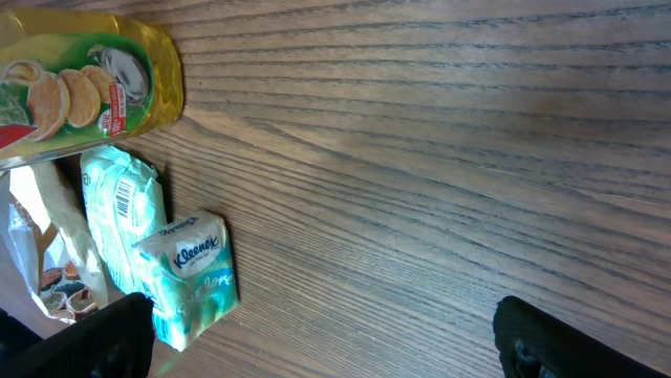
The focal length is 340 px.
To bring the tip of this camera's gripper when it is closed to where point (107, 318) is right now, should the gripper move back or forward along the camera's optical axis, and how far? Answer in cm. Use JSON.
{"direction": "back", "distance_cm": 1.9}

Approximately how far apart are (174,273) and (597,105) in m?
0.210

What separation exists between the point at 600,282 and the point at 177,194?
0.790 feet

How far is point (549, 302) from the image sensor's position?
0.145m

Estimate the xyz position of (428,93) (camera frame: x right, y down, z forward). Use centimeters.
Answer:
(3.9, -3.8, 13.7)

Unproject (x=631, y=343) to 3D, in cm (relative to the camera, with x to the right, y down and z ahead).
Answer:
(12.1, 6.3, 13.6)

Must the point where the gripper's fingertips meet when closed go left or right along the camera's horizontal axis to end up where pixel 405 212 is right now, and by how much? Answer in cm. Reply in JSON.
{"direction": "right", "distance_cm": 3.5}

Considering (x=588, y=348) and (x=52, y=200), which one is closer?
(x=588, y=348)

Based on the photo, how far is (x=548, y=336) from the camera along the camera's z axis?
0.237ft

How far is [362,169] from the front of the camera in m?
0.163

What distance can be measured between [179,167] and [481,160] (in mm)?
184

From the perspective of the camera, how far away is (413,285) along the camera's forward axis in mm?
174

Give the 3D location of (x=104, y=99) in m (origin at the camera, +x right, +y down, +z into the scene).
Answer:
(-0.108, -0.041, 0.159)

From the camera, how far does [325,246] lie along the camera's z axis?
19.2 cm

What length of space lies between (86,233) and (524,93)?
1.008 feet

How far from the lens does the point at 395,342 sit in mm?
194

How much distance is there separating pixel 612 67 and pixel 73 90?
20.6cm

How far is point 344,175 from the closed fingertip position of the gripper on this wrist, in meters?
0.085

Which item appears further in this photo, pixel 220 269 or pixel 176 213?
pixel 176 213

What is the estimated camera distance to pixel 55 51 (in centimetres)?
13.9

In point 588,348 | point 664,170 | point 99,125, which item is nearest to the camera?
point 588,348

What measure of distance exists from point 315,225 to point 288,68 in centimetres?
8.3

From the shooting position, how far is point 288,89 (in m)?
0.166

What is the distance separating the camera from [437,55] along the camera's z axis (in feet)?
0.427

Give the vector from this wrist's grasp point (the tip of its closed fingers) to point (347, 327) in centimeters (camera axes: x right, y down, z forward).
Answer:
(1.0, 5.1, 11.2)

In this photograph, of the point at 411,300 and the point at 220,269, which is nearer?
the point at 411,300

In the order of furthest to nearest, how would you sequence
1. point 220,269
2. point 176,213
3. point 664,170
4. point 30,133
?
point 176,213
point 220,269
point 30,133
point 664,170
